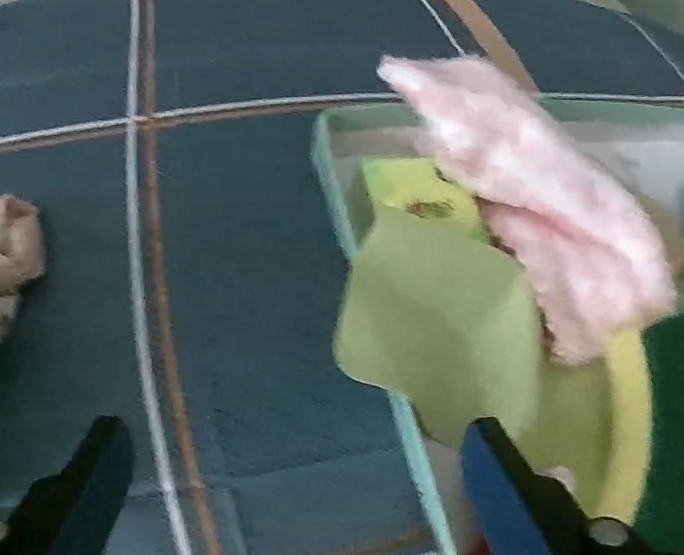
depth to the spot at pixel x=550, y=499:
82 millimeters.
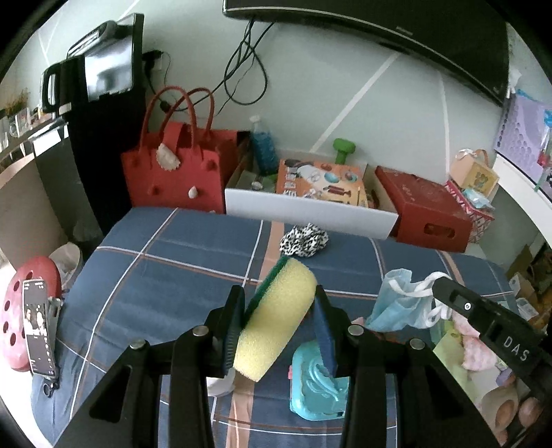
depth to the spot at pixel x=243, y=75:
514 millimeters.
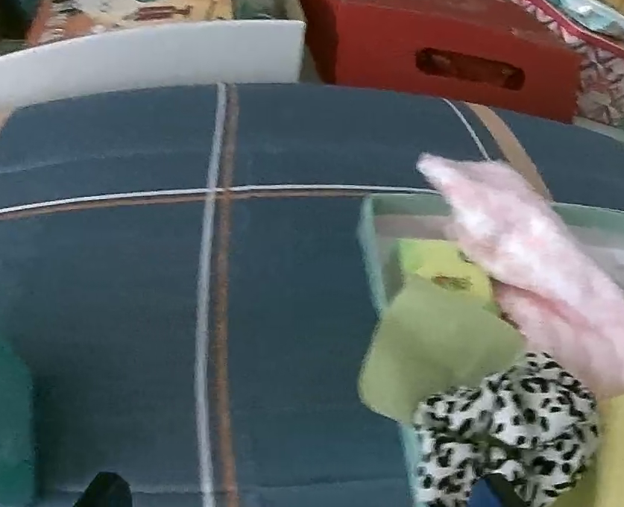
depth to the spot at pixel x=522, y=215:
207 millimeters.
